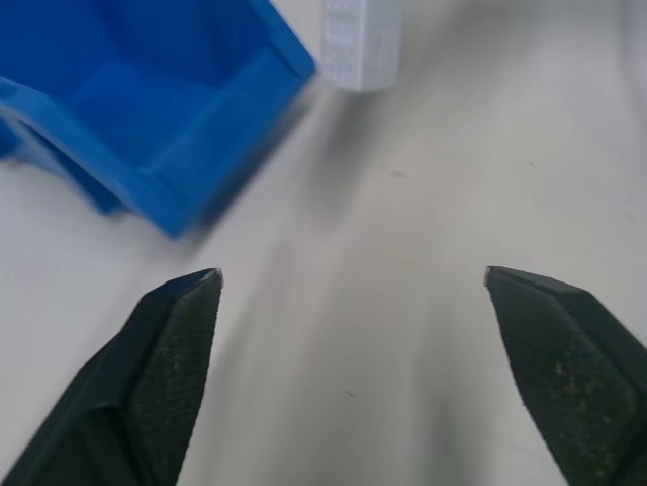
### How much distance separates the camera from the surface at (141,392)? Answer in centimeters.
6.0

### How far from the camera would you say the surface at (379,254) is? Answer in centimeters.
18.4

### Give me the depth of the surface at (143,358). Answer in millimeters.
62

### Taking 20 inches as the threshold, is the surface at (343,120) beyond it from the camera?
No.

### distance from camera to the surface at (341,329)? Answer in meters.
0.167

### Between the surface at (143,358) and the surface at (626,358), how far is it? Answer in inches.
3.0

